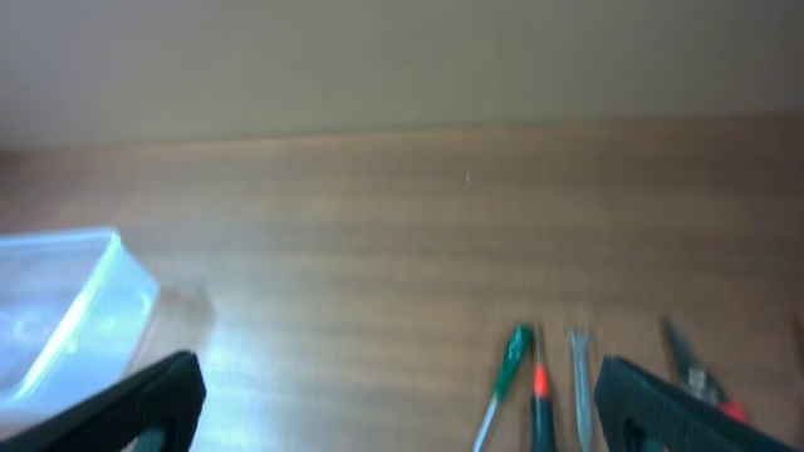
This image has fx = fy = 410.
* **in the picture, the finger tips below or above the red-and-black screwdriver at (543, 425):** above
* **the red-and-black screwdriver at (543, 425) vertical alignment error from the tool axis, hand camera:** 208 mm down
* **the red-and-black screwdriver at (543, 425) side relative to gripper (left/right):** right
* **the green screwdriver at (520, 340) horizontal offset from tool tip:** 110 mm to the right
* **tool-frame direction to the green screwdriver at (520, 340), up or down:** down
